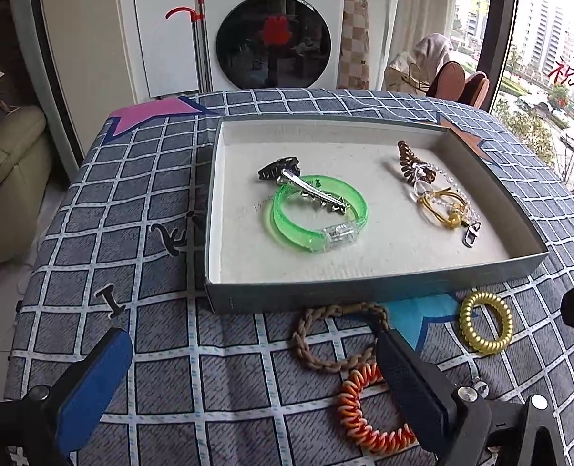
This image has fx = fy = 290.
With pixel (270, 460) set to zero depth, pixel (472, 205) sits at 156 millimeters.
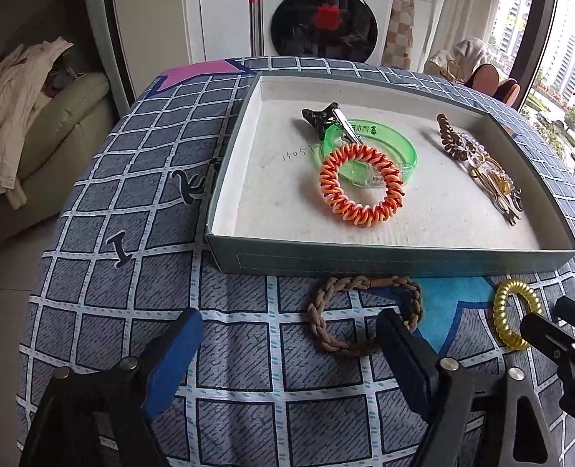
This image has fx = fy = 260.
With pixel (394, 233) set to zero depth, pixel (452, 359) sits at -84 millimeters.
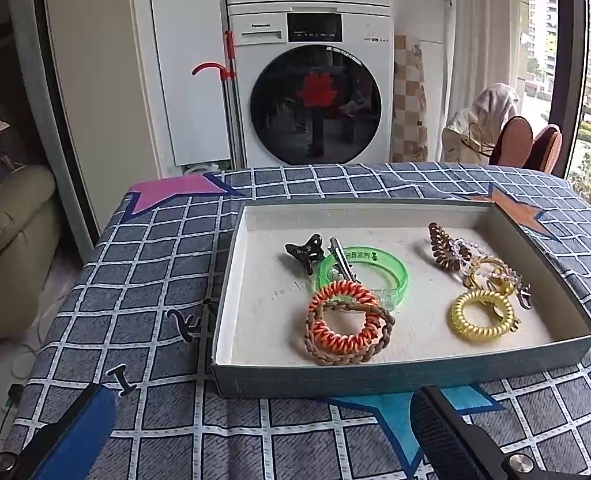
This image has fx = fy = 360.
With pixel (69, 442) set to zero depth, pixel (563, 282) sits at 184 millimeters.
